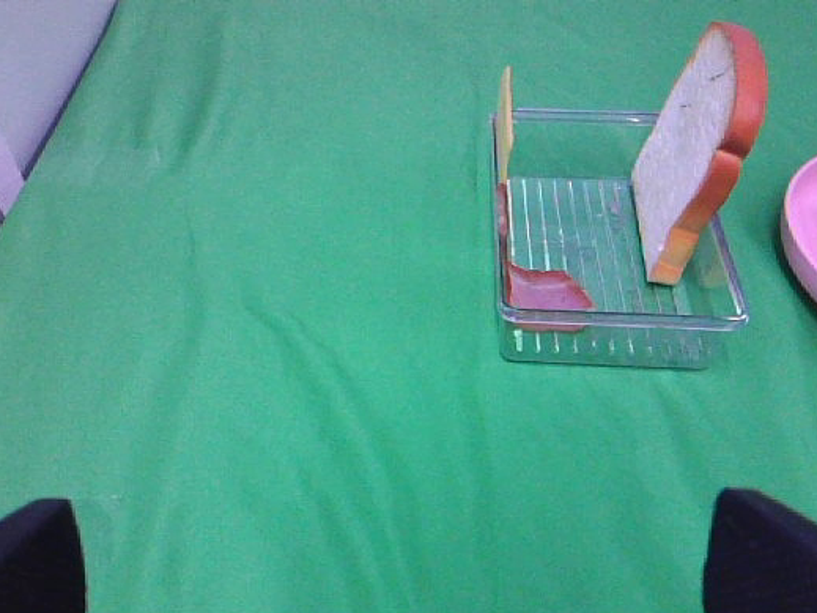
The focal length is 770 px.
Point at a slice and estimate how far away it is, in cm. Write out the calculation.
Position in the image: (688, 164)
Opposite edges: (643, 256), (753, 36)
Size in pixels = sqrt((753 - 643)^2 + (256 - 36)^2) = 246 px
Actual size: about 13.9 cm
Depth = focal length * actual size / size in pixels = 770 * 13.9 / 246 = 43.5 cm
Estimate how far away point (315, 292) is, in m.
0.49
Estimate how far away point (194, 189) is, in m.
0.56
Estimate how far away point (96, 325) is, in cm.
47.3
